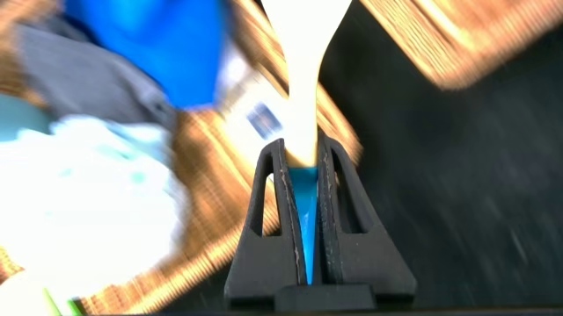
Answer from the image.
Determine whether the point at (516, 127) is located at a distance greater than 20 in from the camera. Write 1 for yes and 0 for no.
0

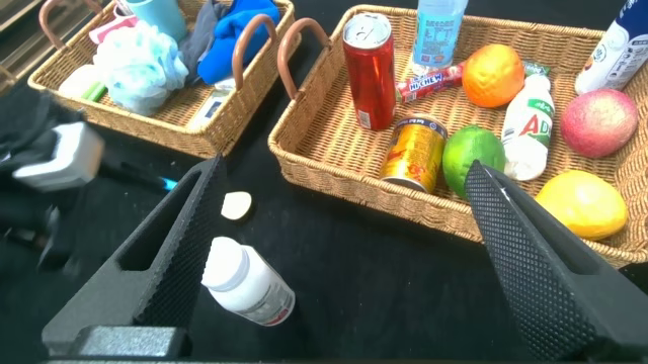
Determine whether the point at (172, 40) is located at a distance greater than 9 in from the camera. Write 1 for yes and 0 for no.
1

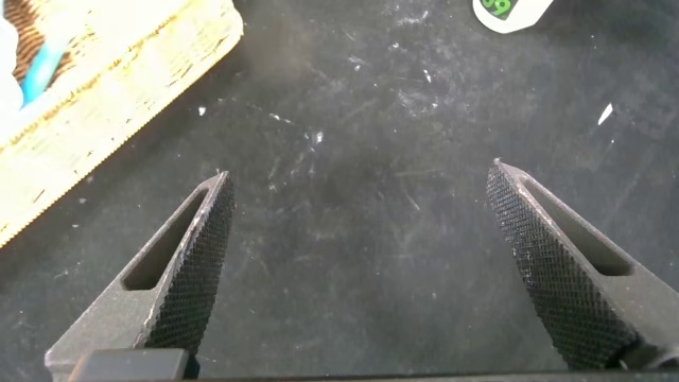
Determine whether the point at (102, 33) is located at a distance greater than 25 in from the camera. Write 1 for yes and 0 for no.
0

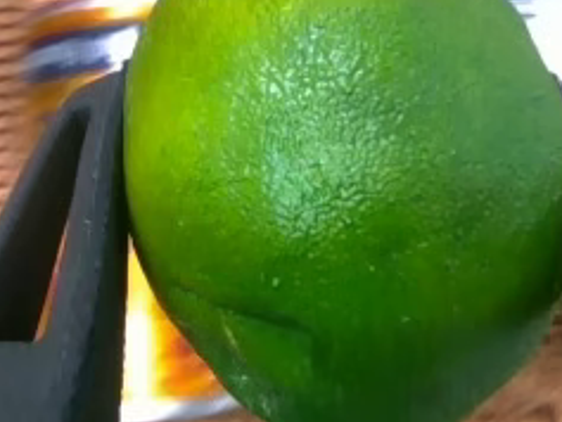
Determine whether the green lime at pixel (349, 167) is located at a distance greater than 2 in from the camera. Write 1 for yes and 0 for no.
1

